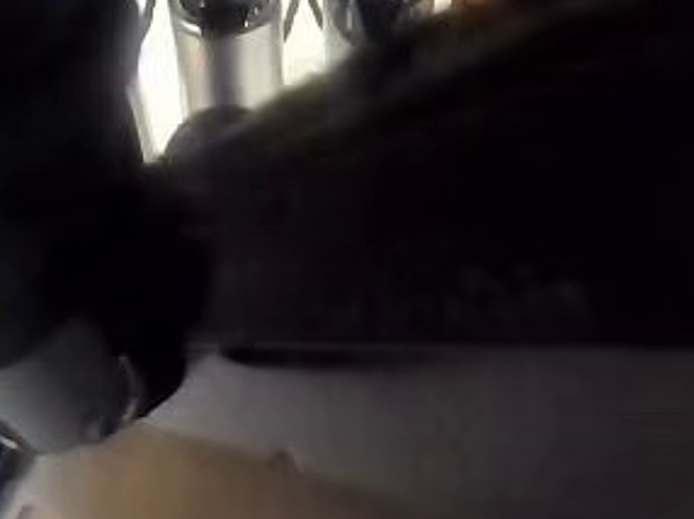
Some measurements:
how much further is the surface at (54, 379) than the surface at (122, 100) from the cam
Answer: 2.1 cm
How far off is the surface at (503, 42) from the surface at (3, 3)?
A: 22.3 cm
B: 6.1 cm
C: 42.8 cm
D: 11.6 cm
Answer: B: 6.1 cm
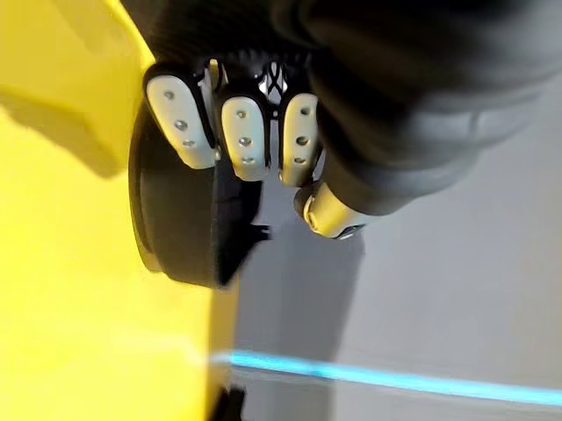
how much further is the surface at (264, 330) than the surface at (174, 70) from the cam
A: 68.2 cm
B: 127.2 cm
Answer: A: 68.2 cm
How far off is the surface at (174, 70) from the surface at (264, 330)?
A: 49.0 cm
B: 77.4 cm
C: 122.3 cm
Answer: B: 77.4 cm
